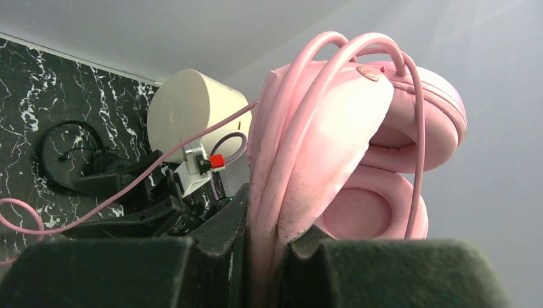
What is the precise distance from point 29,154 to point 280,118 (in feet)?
1.988

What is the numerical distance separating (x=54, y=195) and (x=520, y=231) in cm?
97.0

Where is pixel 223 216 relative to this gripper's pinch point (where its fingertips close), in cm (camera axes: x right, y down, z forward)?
(-1.3, 0.4, -4.9)

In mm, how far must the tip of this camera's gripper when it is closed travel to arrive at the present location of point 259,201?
58

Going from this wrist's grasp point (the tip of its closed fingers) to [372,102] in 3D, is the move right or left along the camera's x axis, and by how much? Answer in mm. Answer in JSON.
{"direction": "right", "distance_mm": 42}

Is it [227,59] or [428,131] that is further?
[227,59]

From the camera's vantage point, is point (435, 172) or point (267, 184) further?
point (435, 172)

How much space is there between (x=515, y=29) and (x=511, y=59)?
6.8cm

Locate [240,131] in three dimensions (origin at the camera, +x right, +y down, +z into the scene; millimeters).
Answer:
(-68, -66, 722)

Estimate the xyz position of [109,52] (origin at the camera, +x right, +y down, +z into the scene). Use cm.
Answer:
(-40.9, -27.1, 71.4)

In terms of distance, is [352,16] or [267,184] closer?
[267,184]

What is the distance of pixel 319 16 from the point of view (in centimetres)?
86.3

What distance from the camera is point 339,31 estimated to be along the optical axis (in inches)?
32.99

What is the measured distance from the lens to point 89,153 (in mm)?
606

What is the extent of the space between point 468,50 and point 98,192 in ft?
2.759

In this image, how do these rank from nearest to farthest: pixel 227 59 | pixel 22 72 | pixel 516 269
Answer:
pixel 22 72 < pixel 516 269 < pixel 227 59

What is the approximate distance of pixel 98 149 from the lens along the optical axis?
0.620m

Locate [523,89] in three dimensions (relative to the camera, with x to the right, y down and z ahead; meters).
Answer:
(0.575, -0.150, 0.611)

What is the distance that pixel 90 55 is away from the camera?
2.278ft

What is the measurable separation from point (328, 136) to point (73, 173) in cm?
62.7

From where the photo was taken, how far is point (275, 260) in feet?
0.283

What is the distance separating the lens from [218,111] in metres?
0.651

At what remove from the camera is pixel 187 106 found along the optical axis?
674 millimetres

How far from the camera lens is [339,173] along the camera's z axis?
0.092 m

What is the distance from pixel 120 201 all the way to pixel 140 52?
0.511m

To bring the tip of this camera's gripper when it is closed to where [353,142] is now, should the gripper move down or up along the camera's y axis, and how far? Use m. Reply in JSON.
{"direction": "up", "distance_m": 0.023}

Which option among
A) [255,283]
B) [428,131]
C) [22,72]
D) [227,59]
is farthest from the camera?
[227,59]
